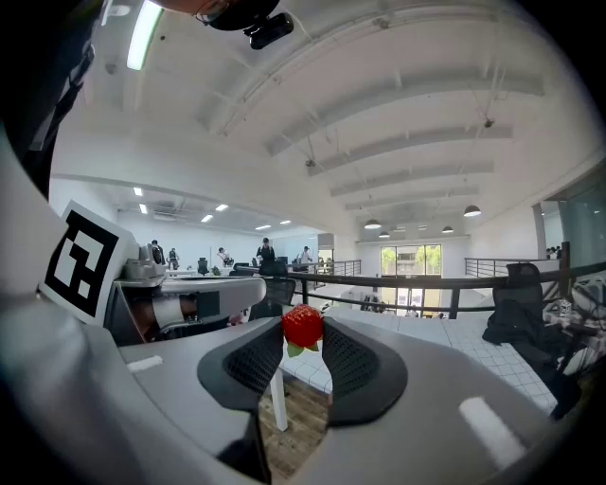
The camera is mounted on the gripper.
For this image, determine the depth of the surface at <201, 132>. ~1.80 meters
What is the distance between the camera and the red strawberry at <303, 327>? ~0.10 meters
Depth reading at the surface at <359, 224>? ~7.26 meters
Tell me if the surface at <222, 137> is beyond 1 meter from the camera. Answer yes or no. Yes
Depth to the surface at <222, 177>, please. ~2.22 meters
